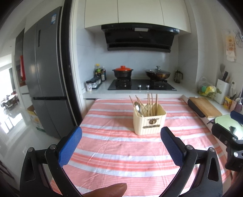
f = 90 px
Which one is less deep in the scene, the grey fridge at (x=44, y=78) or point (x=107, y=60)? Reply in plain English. The grey fridge at (x=44, y=78) is the nearer one.
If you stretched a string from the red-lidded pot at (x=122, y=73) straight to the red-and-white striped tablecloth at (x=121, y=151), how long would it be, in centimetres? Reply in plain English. It's about 82.4 cm.
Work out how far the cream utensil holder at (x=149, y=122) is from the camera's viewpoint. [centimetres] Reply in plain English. Around 43.1 cm.
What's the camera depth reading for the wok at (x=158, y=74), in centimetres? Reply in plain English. Roughly 92.1 cm from the viewpoint.
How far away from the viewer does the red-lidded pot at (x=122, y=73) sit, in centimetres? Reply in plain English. The camera is 100.9 cm from the red-lidded pot at (x=122, y=73).
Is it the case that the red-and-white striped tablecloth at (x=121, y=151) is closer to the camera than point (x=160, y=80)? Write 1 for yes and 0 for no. 1
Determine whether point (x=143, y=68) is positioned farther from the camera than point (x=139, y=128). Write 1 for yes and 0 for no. 1
